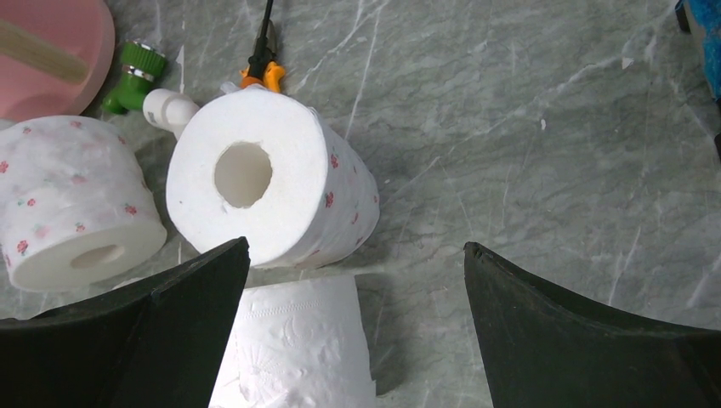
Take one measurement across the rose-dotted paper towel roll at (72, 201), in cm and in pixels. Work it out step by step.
Physical span ≈ 15.0 cm
Edge pixels: (49, 116), (95, 281)
Apparent span = sqrt((95 - 49)^2 + (281 - 116)^2) = 171 px
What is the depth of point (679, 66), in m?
0.265
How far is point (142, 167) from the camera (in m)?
0.387
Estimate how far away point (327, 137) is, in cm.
21.5
